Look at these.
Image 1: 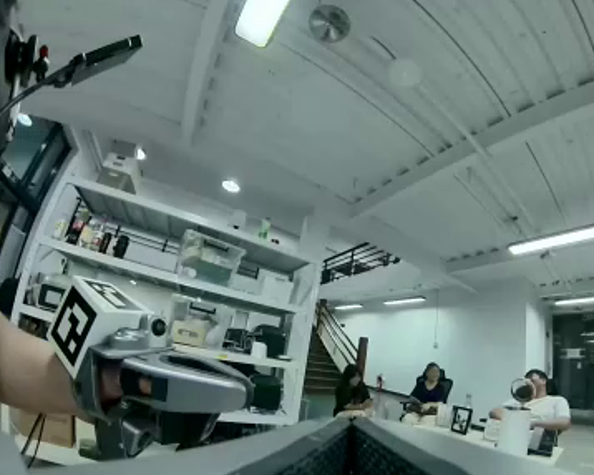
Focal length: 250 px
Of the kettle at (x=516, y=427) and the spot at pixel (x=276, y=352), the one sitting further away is the spot at pixel (x=276, y=352).
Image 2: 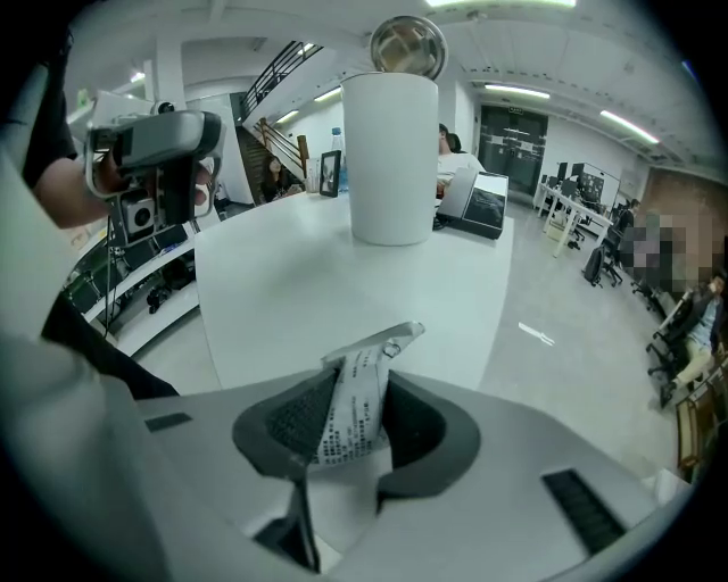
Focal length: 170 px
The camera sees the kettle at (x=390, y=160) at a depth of 17 cm.
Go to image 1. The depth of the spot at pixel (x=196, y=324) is 160 cm.
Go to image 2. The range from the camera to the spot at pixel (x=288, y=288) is 20 cm.
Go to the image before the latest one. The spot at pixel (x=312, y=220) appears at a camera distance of 277 cm.
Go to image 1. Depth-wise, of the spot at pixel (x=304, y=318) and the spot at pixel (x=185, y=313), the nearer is the spot at pixel (x=185, y=313).
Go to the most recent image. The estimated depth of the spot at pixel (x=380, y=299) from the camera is 17 cm.
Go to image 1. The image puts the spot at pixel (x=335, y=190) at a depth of 292 cm.
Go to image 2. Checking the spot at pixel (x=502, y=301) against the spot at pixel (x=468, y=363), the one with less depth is the spot at pixel (x=468, y=363).
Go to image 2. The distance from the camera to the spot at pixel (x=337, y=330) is 15 cm.
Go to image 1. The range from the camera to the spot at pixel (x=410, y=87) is 159 cm.
